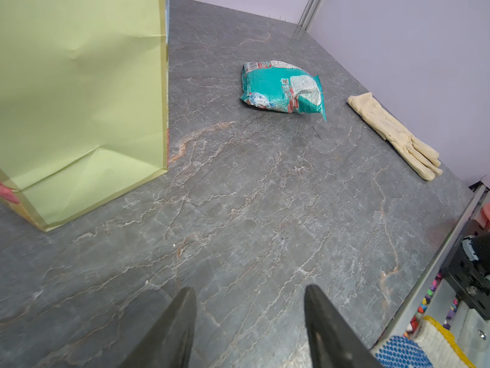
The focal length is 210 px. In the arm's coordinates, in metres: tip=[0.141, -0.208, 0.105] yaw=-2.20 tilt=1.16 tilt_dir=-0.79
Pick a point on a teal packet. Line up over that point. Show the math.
Teal packet: pixel (280, 87)
Where the gripper would land: (202, 325)
Gap right in the picture ≈ 0.085 m
Gap up in the picture ≈ 0.314 m
Picture right, in the arm's axes = (cos(yaw), sin(yaw)) = (cos(-2.20), sin(-2.20)) = (-0.589, -0.808)
Picture up, in the arm's axes = (-sin(yaw), cos(yaw)) = (0.808, -0.589)
Move = gap right × picture right + gap up × picture up = 0.085 × (-0.589, -0.808) + 0.314 × (0.808, -0.589) = (0.204, -0.254) m
Goal = tip + move = (0.141, -0.208) + (0.204, -0.254) = (0.345, -0.462) m
Distance to move = √(0.204² + (-0.254)²) = 0.326 m
Lined up before moving (within 0.02 m)? 0.326 ≥ 0.02, so no
